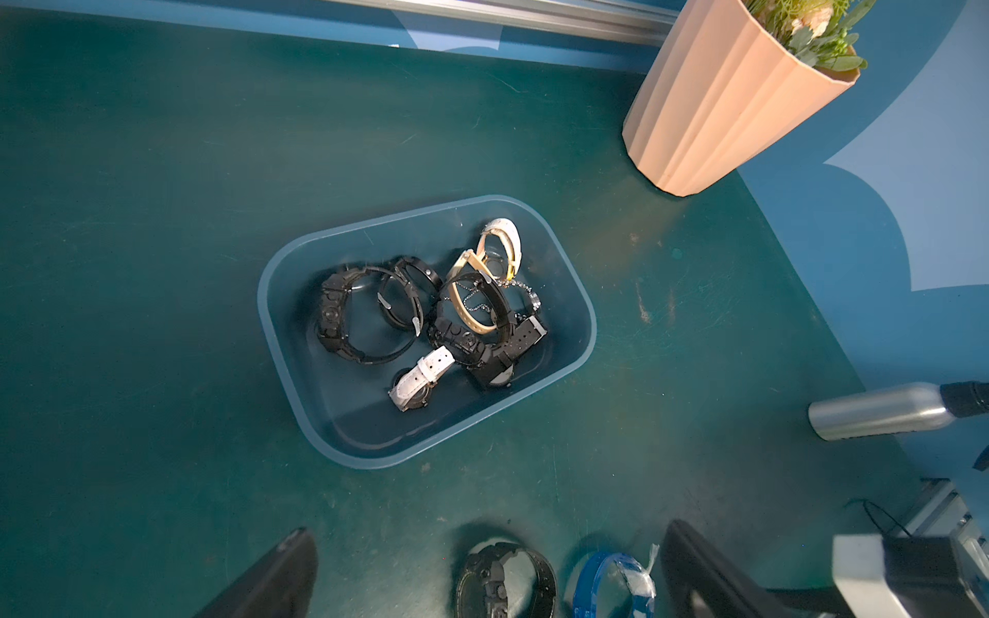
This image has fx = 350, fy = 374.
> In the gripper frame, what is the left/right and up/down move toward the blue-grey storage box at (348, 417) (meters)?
left by 0.108; down by 0.091
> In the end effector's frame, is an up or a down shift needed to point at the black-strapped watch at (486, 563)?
down
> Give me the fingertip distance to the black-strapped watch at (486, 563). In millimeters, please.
179
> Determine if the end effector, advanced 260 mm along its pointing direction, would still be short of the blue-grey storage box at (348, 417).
No.
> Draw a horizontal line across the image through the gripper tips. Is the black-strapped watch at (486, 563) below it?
Yes.
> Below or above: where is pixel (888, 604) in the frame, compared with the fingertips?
Below.
